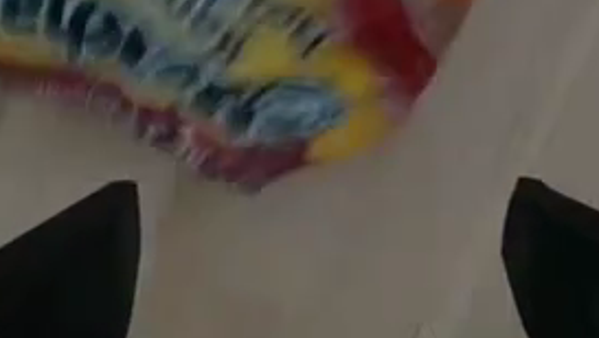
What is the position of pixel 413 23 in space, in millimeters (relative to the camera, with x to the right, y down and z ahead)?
(24, -31, 148)

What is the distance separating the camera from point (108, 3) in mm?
132

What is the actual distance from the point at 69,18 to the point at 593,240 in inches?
3.88

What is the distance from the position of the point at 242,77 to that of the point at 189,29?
14 mm

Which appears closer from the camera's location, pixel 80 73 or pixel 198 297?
pixel 80 73

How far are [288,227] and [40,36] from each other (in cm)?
8.9

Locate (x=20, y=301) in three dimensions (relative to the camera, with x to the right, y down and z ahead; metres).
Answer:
(-0.027, 0.013, 0.068)

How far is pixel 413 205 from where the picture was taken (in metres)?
0.204

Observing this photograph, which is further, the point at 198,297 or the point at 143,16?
the point at 198,297

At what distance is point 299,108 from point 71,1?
5.0cm

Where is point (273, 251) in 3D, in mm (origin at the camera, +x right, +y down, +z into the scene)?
(-8, 22, 198)

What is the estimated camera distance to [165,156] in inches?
7.29

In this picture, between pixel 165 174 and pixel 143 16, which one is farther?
pixel 165 174

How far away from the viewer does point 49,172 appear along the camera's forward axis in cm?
18.0

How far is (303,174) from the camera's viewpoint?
194mm

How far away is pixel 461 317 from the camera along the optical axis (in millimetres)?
216

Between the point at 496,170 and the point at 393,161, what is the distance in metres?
0.031

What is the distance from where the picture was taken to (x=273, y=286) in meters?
0.201

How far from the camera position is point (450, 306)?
0.214 m

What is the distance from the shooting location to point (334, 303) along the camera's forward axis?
0.206 meters

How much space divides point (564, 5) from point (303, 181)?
8.8cm
